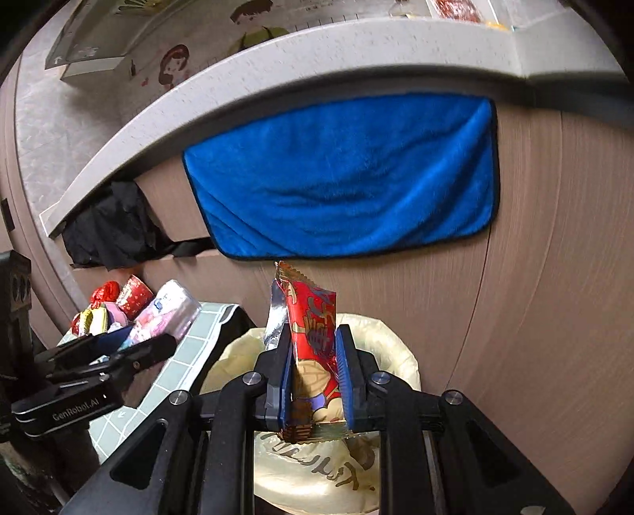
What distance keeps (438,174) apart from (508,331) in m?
0.23

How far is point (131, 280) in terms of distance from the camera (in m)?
0.41

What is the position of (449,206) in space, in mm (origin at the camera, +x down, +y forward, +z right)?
(-63, 216, 136)

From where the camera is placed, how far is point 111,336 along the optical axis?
0.15 meters

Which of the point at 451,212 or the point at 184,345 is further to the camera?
the point at 184,345

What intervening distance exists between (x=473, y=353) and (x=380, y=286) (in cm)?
23.1

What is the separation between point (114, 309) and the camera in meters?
0.34

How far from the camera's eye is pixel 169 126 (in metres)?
0.22

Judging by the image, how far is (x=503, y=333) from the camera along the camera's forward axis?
26.7cm

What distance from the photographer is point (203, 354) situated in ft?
0.99

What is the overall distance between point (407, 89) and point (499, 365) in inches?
14.88

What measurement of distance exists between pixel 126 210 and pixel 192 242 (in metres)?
0.13

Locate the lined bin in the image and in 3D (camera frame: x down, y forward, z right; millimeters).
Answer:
(392, 349), at (87, 245, 84)

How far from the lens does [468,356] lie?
347mm

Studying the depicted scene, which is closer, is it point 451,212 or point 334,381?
point 334,381

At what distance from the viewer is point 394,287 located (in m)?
0.30

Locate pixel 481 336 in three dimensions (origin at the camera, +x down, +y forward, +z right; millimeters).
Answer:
(109, 315, 267)

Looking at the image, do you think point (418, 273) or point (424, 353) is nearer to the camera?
point (418, 273)
